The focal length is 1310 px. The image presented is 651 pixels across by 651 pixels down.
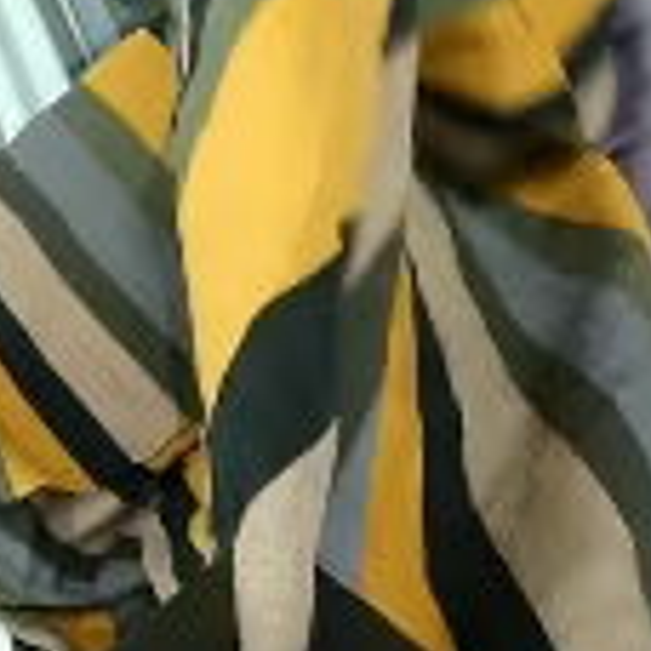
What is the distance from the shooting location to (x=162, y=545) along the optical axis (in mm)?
416

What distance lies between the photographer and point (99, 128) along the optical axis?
483mm

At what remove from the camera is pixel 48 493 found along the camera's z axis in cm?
41.8

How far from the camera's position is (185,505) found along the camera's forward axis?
1.378 ft

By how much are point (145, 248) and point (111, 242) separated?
0.015 metres

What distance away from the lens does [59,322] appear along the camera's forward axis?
0.451 metres

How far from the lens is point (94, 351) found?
44.1 centimetres

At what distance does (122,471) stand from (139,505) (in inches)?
0.54

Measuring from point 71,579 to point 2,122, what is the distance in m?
0.199

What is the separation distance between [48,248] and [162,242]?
46mm

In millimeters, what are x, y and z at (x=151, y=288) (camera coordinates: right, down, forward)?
(-59, -13, 446)

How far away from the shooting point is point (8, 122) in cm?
51.9

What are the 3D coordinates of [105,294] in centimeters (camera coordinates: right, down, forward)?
(-7.6, -1.1, 45.1)

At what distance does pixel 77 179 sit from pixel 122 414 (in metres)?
0.100

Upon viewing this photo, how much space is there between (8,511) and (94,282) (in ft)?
0.285

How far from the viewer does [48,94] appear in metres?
0.515

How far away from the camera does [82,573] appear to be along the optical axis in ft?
1.361

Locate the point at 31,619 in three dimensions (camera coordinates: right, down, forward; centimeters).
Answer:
(-9.5, 9.5, 41.4)
